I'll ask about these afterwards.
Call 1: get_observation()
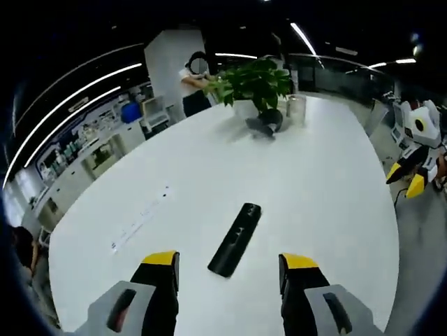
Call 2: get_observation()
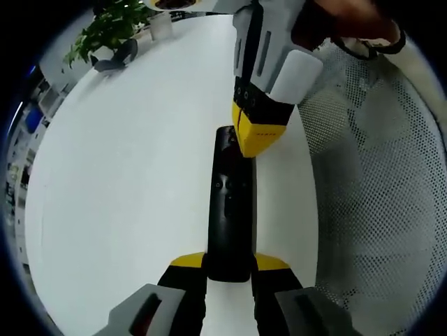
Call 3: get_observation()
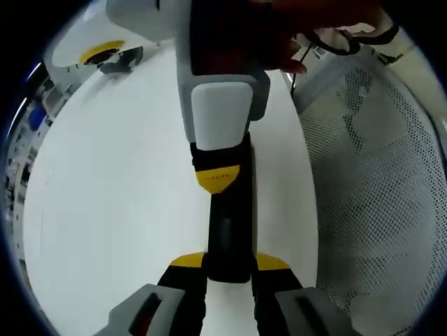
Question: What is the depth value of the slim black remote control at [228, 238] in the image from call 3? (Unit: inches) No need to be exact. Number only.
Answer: 4

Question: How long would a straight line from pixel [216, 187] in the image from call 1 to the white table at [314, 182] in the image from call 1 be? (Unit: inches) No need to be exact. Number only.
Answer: 10

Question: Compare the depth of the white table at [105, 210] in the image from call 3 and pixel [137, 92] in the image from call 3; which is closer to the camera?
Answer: white table at [105, 210] in the image from call 3

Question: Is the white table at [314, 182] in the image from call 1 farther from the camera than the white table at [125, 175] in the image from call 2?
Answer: yes

